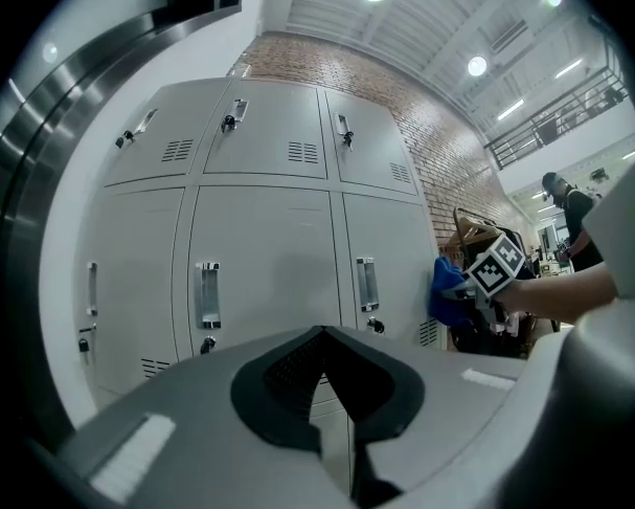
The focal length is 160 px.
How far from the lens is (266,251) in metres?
0.265

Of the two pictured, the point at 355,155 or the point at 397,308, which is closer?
the point at 397,308

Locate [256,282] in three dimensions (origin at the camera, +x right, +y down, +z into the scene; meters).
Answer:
(-0.100, 0.046, 0.251)

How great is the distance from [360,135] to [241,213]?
41.0cm

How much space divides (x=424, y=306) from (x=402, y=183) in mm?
341

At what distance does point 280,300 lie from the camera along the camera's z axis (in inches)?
10.08

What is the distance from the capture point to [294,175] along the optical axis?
310 millimetres

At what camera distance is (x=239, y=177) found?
27.6cm

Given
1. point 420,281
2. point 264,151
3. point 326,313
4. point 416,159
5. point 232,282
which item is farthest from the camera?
point 416,159

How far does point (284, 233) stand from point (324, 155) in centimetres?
22.4

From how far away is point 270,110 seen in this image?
13.08 inches

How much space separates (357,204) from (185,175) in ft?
1.211

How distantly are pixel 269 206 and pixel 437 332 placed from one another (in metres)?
0.506

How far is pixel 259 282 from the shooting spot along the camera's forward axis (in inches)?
9.94

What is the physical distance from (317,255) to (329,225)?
6.4 cm

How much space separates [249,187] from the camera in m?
0.278

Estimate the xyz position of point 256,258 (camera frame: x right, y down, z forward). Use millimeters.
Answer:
(-103, 6, 259)

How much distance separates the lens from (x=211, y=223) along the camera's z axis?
9.76 inches

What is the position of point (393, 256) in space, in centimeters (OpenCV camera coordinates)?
(17.3, 0.4, 33.5)

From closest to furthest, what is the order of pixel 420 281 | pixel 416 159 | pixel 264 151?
pixel 264 151, pixel 420 281, pixel 416 159

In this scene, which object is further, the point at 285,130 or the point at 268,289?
the point at 285,130

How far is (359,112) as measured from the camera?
0.432m
